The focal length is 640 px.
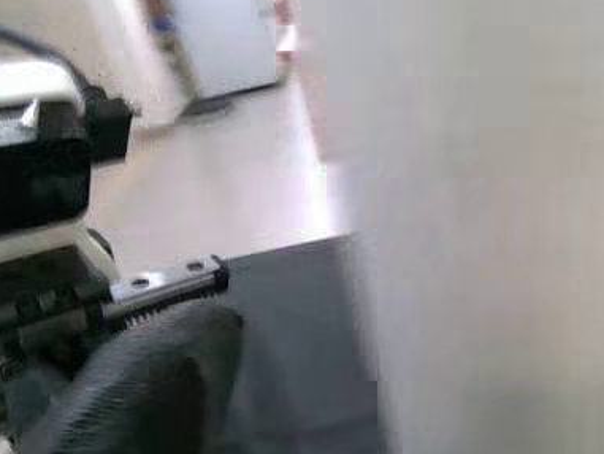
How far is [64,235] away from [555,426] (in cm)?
18.0

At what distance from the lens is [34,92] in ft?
0.63

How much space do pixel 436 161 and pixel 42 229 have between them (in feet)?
0.57

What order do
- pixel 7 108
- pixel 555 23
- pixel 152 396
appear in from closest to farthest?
1. pixel 555 23
2. pixel 152 396
3. pixel 7 108

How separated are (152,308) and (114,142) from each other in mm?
55

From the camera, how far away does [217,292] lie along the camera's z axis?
233 mm

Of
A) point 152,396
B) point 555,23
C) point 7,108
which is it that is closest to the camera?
point 555,23

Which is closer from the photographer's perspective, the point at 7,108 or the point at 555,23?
the point at 555,23

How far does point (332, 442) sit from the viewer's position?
271mm

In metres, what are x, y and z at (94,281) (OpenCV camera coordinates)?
(-0.064, 0.017, 0.205)

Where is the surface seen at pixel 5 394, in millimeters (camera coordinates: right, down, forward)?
(-85, 49, 194)

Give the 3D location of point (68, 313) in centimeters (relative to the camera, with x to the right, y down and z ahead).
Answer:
(-6.8, 2.5, 19.6)

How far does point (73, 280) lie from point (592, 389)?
0.17 metres

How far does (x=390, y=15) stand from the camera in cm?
5.3

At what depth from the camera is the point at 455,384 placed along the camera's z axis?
0.200 ft

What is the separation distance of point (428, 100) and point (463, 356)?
0.02 metres

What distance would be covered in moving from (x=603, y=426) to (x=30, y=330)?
0.17m

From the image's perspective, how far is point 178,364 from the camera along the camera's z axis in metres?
0.08

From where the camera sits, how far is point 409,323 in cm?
6.3

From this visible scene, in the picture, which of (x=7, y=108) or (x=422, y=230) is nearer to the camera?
(x=422, y=230)

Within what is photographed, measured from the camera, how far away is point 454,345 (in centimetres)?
6.0

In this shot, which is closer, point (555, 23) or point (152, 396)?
point (555, 23)

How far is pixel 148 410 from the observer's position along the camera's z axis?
7.1 centimetres
